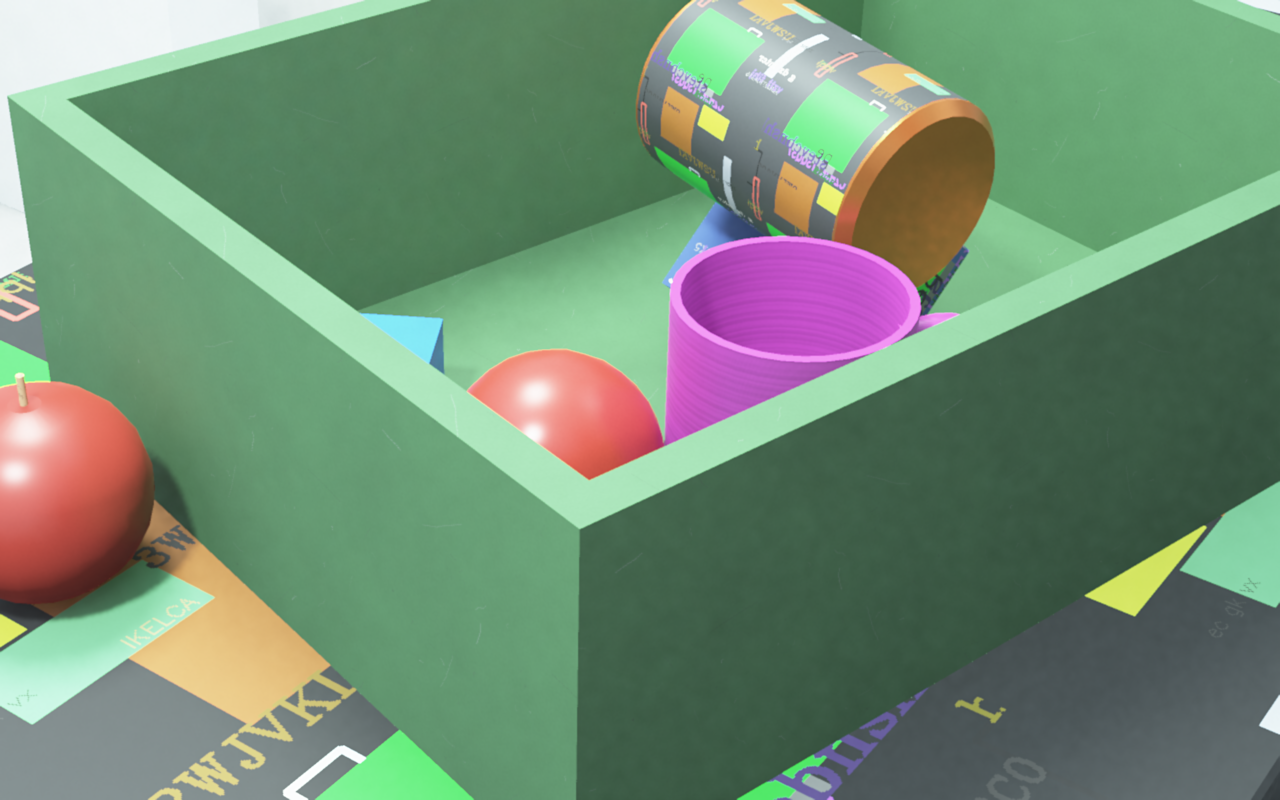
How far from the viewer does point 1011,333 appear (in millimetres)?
567

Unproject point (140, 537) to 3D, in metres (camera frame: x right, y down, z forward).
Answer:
(-0.154, 0.042, 0.638)

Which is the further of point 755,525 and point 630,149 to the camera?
point 630,149

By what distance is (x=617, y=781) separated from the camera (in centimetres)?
53.8

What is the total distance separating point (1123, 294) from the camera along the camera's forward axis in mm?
596

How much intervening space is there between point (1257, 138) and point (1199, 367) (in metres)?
0.16

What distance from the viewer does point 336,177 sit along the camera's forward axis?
75.9cm

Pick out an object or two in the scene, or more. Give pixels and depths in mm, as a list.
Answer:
- can [815, 133]: 669 mm

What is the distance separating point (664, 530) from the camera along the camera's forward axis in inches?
19.86

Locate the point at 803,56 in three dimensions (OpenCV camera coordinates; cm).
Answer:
(5.4, -11.4, 68.7)

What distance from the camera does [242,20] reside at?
1.94m

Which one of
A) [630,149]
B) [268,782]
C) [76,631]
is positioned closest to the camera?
[268,782]

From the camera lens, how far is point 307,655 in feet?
2.06

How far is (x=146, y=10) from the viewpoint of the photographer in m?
1.87

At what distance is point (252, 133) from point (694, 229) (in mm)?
207

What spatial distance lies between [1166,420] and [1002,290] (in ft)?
0.60

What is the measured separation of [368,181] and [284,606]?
19.7 cm

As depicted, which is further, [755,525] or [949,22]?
[949,22]
